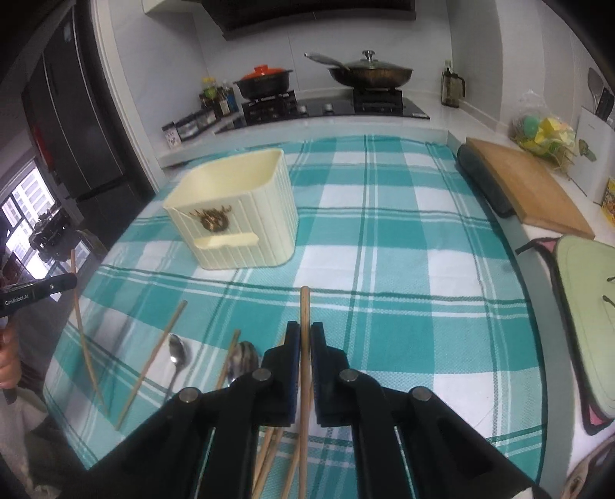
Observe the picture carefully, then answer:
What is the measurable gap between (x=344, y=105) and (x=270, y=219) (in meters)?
0.712

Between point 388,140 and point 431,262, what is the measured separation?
0.434 metres

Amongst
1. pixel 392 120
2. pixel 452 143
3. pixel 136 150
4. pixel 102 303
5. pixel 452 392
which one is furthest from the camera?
pixel 136 150

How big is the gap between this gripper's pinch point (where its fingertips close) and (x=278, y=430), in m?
0.135

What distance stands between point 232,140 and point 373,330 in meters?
0.690

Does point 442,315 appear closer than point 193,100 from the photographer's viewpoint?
Yes

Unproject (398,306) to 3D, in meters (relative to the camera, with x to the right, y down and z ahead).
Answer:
(0.110, 0.048, 0.254)

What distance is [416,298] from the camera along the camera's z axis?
255mm

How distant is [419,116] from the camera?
0.552 meters

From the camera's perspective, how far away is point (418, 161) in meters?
0.468

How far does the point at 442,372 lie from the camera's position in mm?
192

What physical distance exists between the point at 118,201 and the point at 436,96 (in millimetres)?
1630

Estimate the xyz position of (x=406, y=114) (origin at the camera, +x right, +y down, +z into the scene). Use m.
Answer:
(0.322, -0.469, 0.572)

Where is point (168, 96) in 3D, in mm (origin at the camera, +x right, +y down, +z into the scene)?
(-577, -722, 687)

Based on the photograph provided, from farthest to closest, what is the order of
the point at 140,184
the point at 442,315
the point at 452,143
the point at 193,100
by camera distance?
1. the point at 193,100
2. the point at 140,184
3. the point at 452,143
4. the point at 442,315

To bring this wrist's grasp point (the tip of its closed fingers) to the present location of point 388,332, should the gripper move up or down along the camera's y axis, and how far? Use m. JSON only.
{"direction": "down", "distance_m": 0.036}

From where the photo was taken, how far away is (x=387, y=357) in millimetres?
218

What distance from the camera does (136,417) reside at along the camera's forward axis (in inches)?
7.73

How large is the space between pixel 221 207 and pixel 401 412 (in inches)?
10.04

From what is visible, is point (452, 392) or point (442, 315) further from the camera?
point (442, 315)

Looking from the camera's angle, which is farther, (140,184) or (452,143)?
(140,184)

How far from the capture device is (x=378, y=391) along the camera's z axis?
6.1 centimetres

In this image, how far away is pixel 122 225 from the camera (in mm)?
1006

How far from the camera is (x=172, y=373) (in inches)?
9.36

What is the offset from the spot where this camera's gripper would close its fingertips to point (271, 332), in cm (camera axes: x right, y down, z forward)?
(-3.8, 4.0, 13.3)

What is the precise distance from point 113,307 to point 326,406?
1.475ft

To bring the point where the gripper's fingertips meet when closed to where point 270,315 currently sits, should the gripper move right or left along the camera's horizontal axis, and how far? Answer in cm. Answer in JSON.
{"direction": "left", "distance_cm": 4.1}
